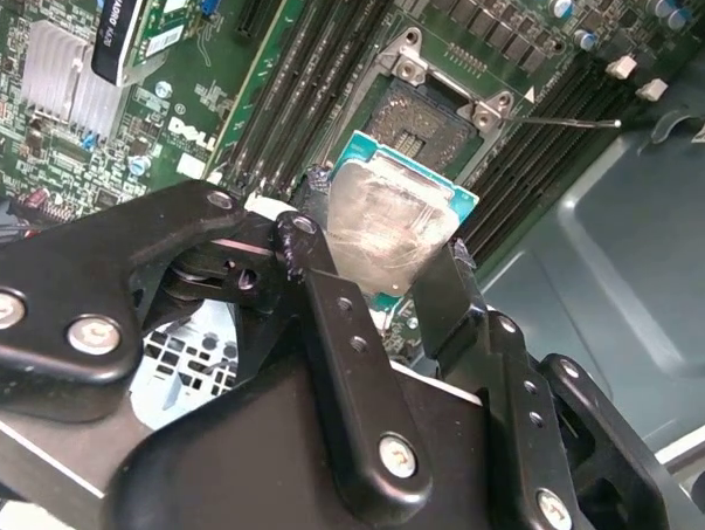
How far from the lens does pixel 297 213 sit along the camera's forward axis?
0.389ft

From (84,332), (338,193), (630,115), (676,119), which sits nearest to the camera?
(84,332)

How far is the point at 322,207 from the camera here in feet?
0.428

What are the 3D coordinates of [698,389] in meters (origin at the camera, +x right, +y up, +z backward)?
(0.114, -0.041, -0.152)

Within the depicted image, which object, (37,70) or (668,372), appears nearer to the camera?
(668,372)

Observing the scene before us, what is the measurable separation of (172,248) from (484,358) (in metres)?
0.071

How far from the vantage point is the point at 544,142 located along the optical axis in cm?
24.0

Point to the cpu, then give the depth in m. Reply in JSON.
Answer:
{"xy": [393, 208], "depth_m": 0.141}

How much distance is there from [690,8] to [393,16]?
0.431ft

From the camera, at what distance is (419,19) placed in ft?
0.683

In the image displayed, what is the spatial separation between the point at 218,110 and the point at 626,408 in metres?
0.225

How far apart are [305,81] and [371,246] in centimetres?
11.6

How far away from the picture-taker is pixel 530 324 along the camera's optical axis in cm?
24.1

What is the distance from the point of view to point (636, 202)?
0.714 feet

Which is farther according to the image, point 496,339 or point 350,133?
point 350,133

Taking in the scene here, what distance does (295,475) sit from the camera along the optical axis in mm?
60

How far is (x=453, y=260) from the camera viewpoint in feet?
0.467

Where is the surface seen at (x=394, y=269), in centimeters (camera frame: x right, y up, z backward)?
(1.4, -0.1, -15.3)
